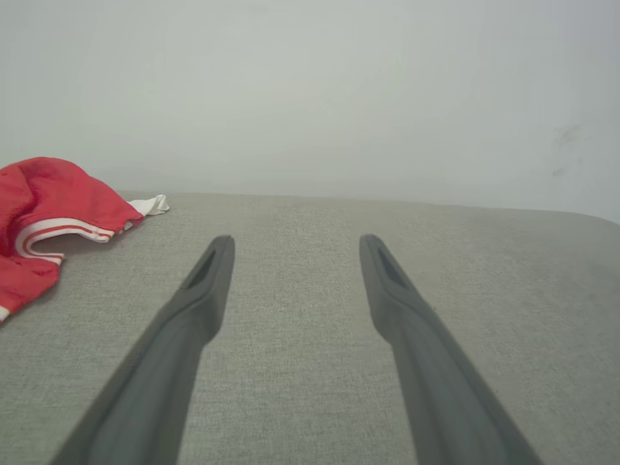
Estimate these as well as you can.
Query: What distance is pixel [39, 397] from the camera at?
Result: about 183 millimetres
Query: If you stretched a string from pixel [205, 310] straight to pixel [278, 341], how long would it be?
Result: about 170 millimetres
Query: At what distance from the camera does pixel [534, 133] appear?
Result: about 689 millimetres
Query: Judging from the image, how far is pixel [510, 248] from pixel [28, 436]?
Result: about 477 millimetres
